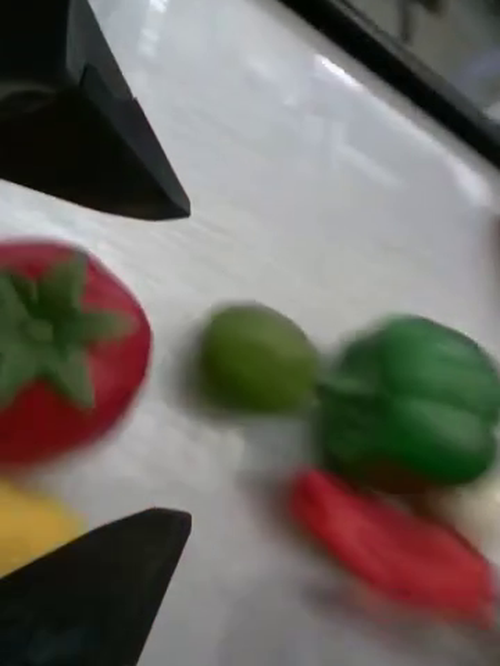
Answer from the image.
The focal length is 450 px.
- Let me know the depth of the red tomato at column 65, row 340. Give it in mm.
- approx. 117 mm
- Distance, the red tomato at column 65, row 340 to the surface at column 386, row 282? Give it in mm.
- approx. 208 mm
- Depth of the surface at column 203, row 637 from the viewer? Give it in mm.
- approx. 171 mm
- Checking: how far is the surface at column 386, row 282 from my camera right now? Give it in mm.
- approx. 274 mm
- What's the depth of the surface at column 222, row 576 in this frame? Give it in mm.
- approx. 181 mm
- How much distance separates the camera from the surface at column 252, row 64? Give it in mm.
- approx. 265 mm
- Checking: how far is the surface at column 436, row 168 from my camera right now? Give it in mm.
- approx. 335 mm
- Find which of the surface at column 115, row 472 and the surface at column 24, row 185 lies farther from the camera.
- the surface at column 115, row 472
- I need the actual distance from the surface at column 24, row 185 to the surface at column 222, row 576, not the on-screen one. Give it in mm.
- approx. 161 mm
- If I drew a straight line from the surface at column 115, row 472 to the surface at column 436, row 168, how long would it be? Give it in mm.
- approx. 308 mm
